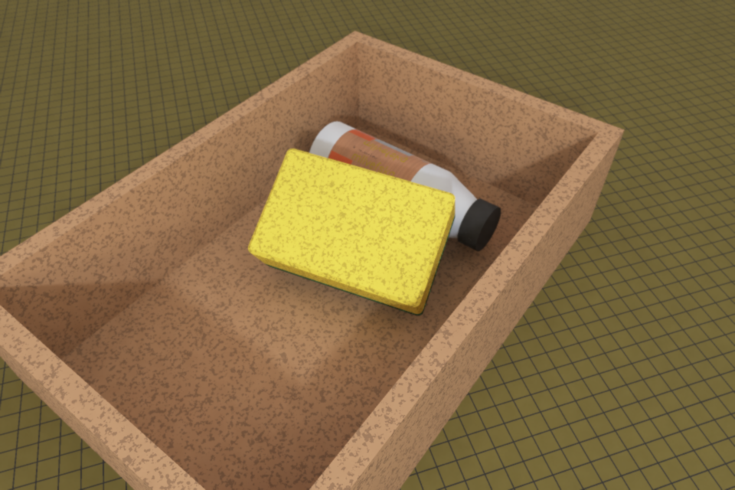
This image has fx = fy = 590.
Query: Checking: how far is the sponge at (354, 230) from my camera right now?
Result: Around 0.321m.
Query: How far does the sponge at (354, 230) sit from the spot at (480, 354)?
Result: Close to 0.093m.
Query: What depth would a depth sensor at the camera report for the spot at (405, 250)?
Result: About 0.314m.
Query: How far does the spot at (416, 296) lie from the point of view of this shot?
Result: Approximately 0.306m.
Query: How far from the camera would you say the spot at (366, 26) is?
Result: Approximately 0.586m.
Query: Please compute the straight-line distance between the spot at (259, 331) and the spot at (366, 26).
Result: Straight line: 0.372m.
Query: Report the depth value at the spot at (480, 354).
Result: The camera is 0.290m from the spot at (480, 354).
